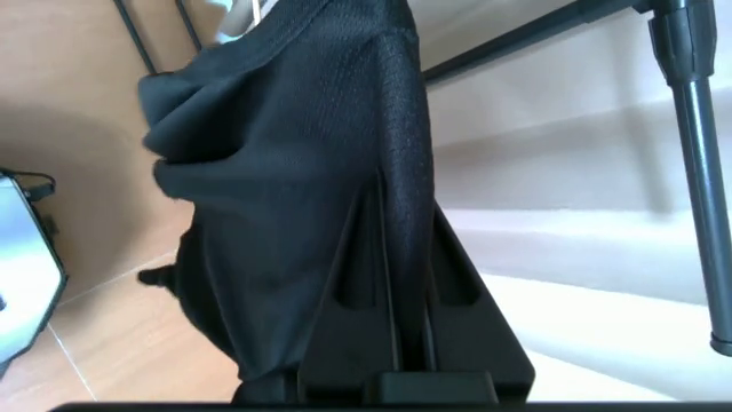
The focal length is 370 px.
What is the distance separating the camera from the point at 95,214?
1009 mm

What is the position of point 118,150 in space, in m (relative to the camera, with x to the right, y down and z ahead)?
(-0.698, -0.157, 1.042)

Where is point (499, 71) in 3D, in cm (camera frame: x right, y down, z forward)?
(21.1, -20.8, 56.9)

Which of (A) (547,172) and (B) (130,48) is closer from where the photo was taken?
(A) (547,172)

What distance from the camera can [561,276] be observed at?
0.614 m

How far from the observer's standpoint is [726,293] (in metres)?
0.313

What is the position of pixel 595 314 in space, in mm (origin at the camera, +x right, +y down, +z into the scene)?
(374, 175, 587)

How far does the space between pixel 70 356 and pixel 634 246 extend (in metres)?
1.296

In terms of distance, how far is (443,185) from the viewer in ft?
2.527

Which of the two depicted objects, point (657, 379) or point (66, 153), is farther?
point (66, 153)

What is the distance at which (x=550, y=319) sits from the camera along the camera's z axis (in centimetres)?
66.9

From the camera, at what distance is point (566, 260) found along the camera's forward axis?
0.595 metres

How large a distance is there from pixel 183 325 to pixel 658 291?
1.170 m

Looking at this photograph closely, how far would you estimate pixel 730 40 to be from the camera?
352 mm

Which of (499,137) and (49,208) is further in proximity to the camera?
(49,208)

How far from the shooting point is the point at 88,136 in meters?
1.004

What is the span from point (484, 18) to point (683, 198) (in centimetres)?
36.4

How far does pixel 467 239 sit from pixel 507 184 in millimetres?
175

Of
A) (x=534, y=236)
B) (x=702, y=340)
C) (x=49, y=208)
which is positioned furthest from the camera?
(x=49, y=208)

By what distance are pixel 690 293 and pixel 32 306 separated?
1.140 metres

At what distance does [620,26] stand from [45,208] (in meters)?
1.264

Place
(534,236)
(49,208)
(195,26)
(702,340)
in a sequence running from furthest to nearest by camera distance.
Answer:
1. (195,26)
2. (49,208)
3. (534,236)
4. (702,340)

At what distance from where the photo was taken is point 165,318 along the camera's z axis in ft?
3.611
